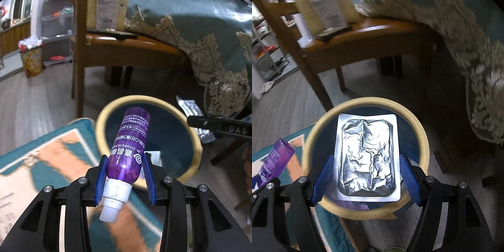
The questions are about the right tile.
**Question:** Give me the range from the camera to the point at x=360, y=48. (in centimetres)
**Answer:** 23.5

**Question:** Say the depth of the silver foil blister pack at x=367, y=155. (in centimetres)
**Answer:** 11.5

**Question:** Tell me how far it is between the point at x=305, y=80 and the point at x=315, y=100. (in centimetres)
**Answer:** 43.9

